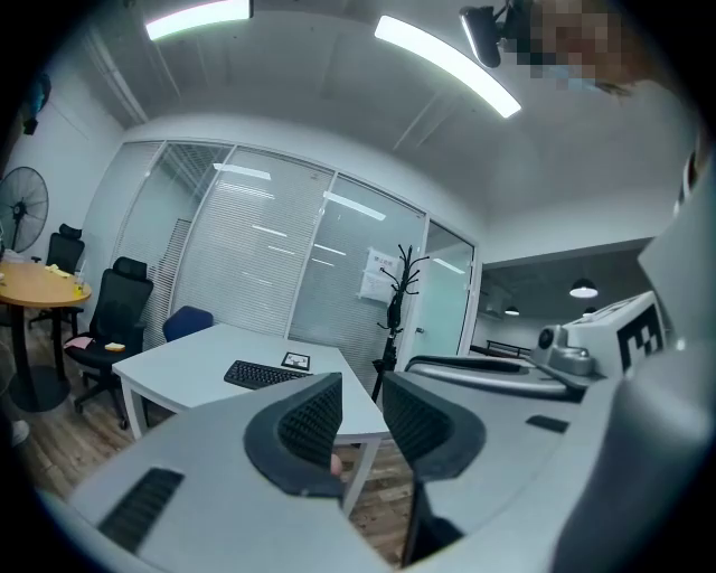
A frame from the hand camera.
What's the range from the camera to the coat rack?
1.30 m
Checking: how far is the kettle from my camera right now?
Not in view
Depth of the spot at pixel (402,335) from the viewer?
1.59 m
